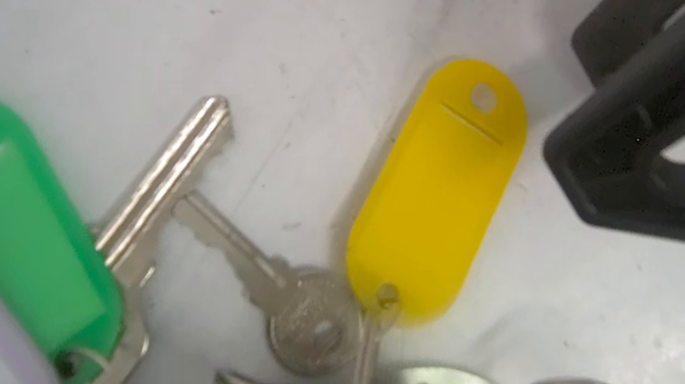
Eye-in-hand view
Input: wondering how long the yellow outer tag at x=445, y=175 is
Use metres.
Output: ~0.042 meters
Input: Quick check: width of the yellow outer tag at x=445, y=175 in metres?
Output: ~0.022 meters
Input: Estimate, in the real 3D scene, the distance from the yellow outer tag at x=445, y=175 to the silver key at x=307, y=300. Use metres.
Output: ~0.032 meters
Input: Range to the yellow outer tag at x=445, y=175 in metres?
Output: ~0.111 meters
